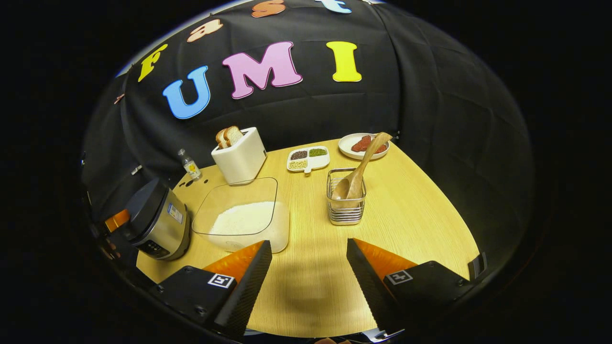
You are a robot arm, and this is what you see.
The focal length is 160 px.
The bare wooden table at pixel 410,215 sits 30 cm from the camera.
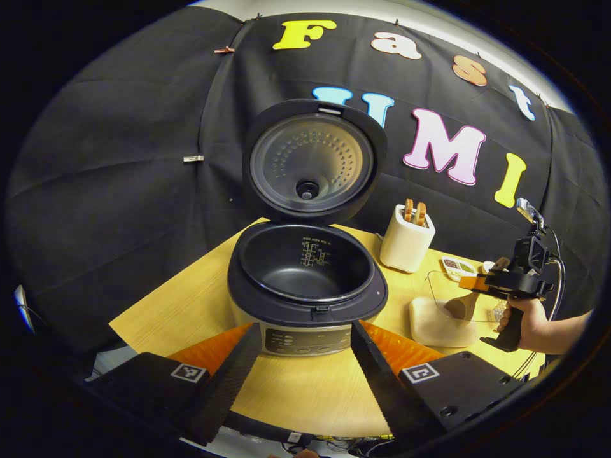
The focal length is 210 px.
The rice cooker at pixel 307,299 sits 22 cm from the camera.
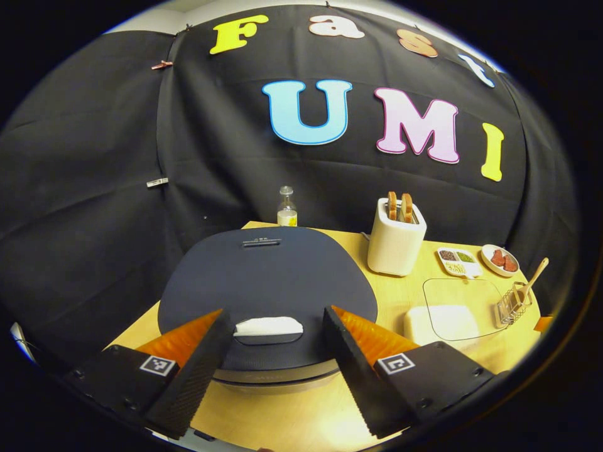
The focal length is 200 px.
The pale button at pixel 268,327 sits 13 cm from the camera.
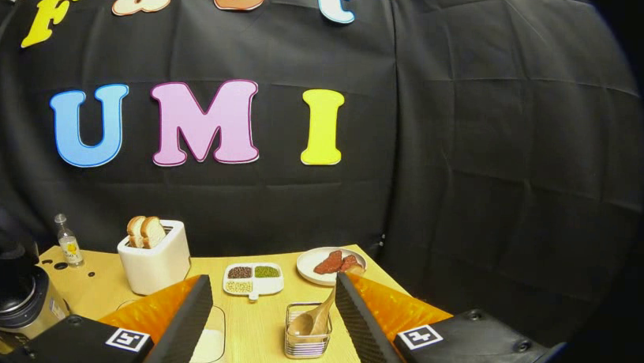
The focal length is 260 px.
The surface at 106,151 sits 60 cm from the camera.
